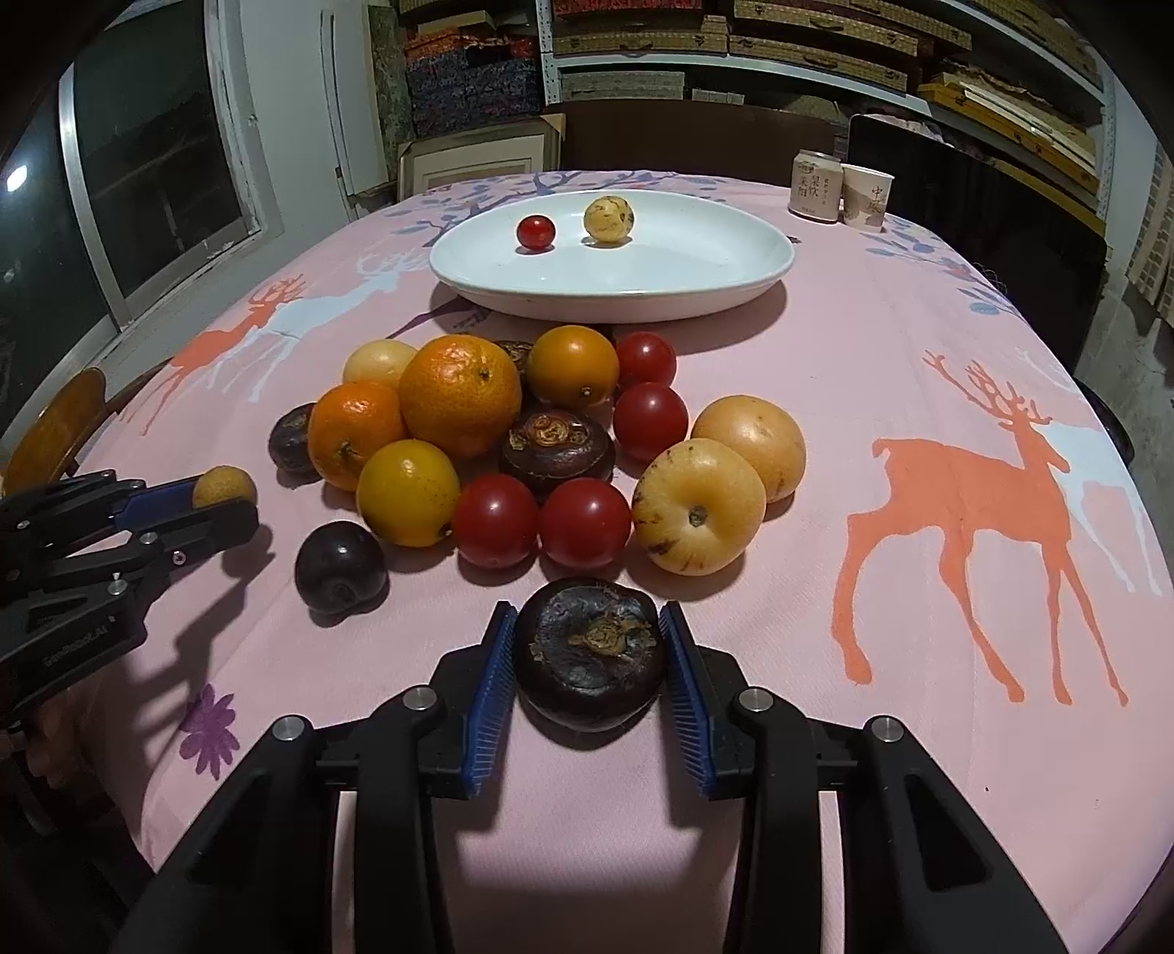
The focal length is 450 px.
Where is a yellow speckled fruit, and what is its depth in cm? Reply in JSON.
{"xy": [409, 488], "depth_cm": 13.5}
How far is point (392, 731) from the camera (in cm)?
6.5
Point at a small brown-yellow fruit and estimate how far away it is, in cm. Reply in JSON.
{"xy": [221, 485], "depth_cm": 13.2}
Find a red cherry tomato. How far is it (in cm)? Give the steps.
Position in the image: (585, 521)
Edges: (565, 566), (603, 481)
Size in the image = sqrt((603 - 565)**2 + (566 - 481)**2) = 93 px
Actual size ~ 2.7 cm
Distance = focal length * actual size / size in the image = 450 * 2.7 / 93 = 13.1 cm
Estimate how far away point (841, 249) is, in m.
0.356
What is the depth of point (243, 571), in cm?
14.8
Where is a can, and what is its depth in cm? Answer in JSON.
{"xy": [817, 173], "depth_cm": 37.8}
